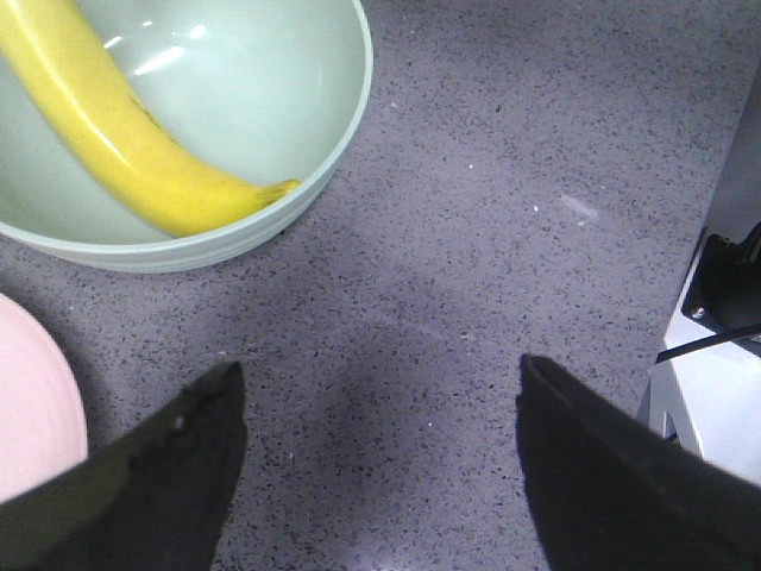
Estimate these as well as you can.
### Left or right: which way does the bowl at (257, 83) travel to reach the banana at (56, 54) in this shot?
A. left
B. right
A. left

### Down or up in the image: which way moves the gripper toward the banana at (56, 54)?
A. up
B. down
A. up

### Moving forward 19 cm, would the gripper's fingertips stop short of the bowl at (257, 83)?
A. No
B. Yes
B. Yes

